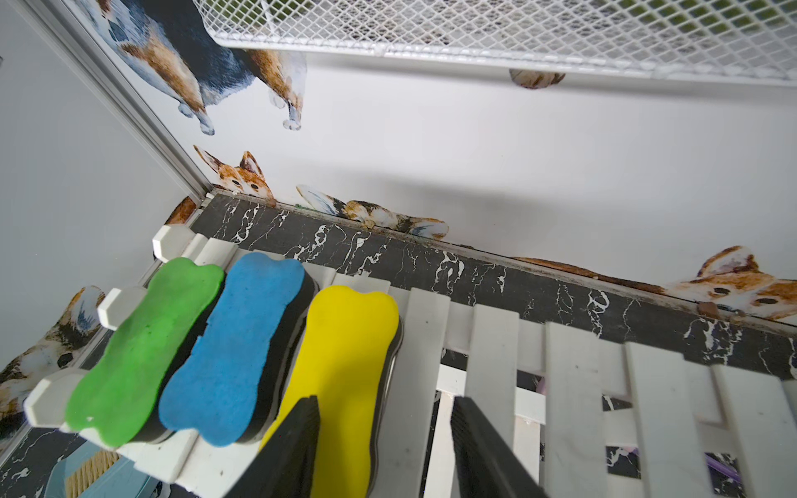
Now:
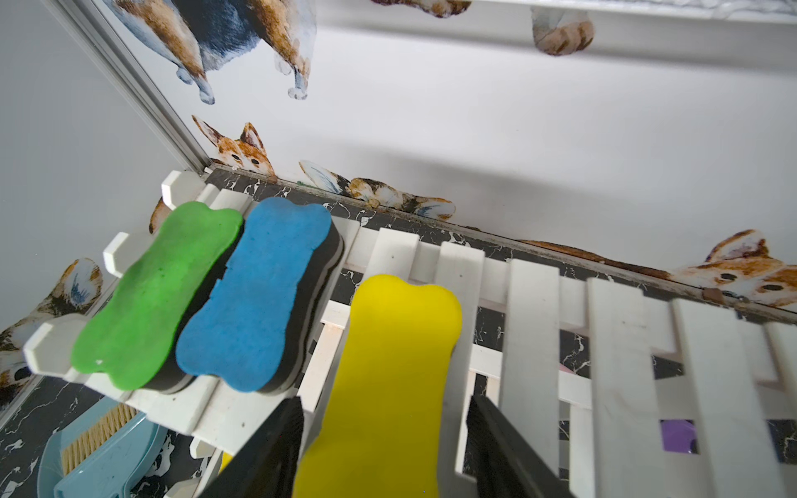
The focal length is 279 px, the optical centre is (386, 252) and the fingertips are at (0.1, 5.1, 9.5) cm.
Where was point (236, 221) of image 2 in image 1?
[218, 277]
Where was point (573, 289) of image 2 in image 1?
[532, 333]
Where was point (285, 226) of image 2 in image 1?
[262, 282]
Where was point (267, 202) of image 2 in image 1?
[249, 256]
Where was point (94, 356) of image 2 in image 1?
[85, 413]
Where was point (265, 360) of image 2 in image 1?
[238, 415]
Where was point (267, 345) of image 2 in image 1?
[240, 400]
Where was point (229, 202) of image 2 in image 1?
[215, 252]
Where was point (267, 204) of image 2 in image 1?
[248, 259]
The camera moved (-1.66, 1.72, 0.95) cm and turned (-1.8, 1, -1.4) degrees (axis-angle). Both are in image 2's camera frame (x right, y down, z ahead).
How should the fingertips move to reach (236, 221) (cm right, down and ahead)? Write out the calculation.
Same point in image 1: (218, 277)
Lens distortion: small, but non-square pixels can throw off triangulation
Depth by eye ~ 12.0 cm
Right of the camera = (x - centre x) * depth / focal length = (236 - 386) * 12.0 / 279 = -6.5 cm
Down from the camera = (y - centre y) * depth / focal length = (221 - 252) * 12.0 / 279 = -1.3 cm
From the fingertips = (right, down, depth) - fingertips = (-6.5, -1.3, 12.0) - (0.1, 5.1, 9.5) = (-6.6, -6.4, 2.5) cm
If I closed now, would that point be between the fingertips? no
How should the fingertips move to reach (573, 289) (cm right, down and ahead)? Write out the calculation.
Same point in image 1: (532, 333)
Lens distortion: small
Without the rotation = (532, 333) rotated by (1.8, -1, 1.4) degrees = (523, 326)
Parallax in x = 523 - 573 = -50 px
Pixels from centre = 523 - 386 = 137 px
Depth = (focal length * move right - pixels from centre * move ahead) / parallax = (279 * (-1.66) - 137 * 0.95) / (-50) = (-463.14 - 130.15) / (-50) = -593.29 / (-50) = 11.9 cm
Right of the camera = (x - centre x) * depth / focal length = (573 - 386) * 11.9 / 279 = 8.0 cm
Down from the camera = (y - centre y) * depth / focal length = (289 - 252) * 11.9 / 279 = 1.6 cm
From the fingertips = (right, down, depth) - fingertips = (8.0, 1.6, 11.9) - (0.1, 5.1, 9.5) = (7.9, -3.5, 2.4) cm
If I closed now, would that point be between the fingertips? no
